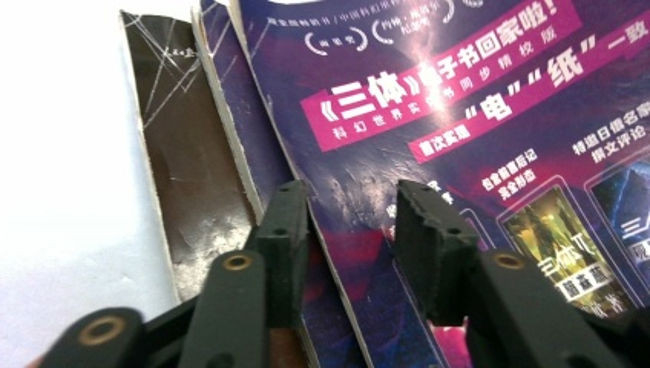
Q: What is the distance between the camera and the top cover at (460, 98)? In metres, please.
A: Looks like 0.146 m.
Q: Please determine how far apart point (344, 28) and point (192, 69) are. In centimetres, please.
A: Looks like 7.1 cm.
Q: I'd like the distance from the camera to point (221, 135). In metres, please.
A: It's roughly 0.131 m from the lens.
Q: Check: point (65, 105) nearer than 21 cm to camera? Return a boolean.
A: True
